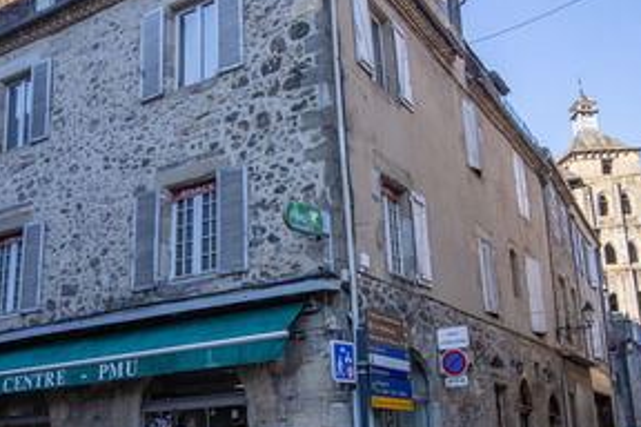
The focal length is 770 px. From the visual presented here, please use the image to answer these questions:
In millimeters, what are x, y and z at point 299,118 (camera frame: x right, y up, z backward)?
(-283, 1241, -10296)

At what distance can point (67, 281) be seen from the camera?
1223cm

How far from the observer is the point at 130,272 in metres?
11.5

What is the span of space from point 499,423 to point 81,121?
9503 millimetres

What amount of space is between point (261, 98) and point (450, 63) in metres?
6.32

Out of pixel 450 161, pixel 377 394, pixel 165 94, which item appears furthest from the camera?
pixel 450 161

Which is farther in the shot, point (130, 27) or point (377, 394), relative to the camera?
point (130, 27)

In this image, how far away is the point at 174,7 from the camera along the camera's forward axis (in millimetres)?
12343

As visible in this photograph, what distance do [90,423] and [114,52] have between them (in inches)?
236

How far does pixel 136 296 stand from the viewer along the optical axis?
11225mm

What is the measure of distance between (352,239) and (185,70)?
4.12m

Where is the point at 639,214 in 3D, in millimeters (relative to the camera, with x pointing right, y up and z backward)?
(20858, -121, -50476)

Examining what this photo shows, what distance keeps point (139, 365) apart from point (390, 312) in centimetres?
346

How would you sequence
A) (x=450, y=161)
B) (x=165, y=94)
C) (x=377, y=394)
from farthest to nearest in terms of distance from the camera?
(x=450, y=161) → (x=165, y=94) → (x=377, y=394)

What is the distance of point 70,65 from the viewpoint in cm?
1348

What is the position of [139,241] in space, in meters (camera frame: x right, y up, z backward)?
(-2.69, -0.42, -11.38)

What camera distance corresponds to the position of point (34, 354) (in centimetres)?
1168

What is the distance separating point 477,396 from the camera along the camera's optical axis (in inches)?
529

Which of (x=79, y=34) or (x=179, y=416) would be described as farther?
(x=79, y=34)

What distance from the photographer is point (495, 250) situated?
16.4 m

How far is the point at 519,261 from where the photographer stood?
18229 millimetres

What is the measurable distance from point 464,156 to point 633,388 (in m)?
34.2
